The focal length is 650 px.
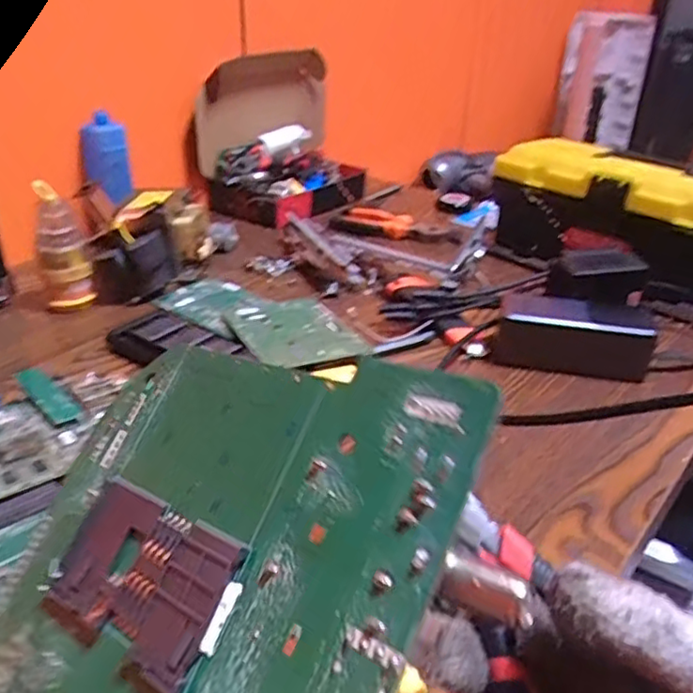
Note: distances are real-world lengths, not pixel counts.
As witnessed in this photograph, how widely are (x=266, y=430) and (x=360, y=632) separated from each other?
52 millimetres

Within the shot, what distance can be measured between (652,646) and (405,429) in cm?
13.6

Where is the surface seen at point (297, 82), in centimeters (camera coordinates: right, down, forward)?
(-7.1, -38.0, 93.0)

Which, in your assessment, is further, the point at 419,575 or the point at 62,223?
the point at 62,223

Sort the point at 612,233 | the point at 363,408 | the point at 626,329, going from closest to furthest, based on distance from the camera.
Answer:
1. the point at 363,408
2. the point at 626,329
3. the point at 612,233

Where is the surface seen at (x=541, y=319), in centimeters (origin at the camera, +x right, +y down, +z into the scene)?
(16.3, -2.2, 54.1)

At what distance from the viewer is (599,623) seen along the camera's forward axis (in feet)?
0.667

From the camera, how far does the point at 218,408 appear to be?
6.41 inches

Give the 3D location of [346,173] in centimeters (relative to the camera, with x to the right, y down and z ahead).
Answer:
(0.1, -24.3, 90.7)

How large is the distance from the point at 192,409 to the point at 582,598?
13.6cm

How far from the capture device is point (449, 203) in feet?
2.981

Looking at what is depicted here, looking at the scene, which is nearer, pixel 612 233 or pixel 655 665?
pixel 655 665

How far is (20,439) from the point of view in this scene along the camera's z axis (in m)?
0.422

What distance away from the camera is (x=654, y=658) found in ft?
0.663

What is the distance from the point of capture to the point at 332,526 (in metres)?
0.127

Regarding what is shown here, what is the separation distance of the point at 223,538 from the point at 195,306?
524 millimetres

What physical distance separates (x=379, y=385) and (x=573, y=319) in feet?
1.448

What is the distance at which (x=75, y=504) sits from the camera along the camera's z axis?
0.173m

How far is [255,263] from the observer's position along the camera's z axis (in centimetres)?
72.7

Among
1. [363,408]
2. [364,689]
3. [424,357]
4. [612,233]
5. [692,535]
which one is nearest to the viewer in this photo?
[364,689]

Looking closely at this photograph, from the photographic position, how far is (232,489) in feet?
0.478

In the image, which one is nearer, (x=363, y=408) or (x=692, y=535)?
(x=363, y=408)

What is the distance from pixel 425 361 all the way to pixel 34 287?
1.246ft
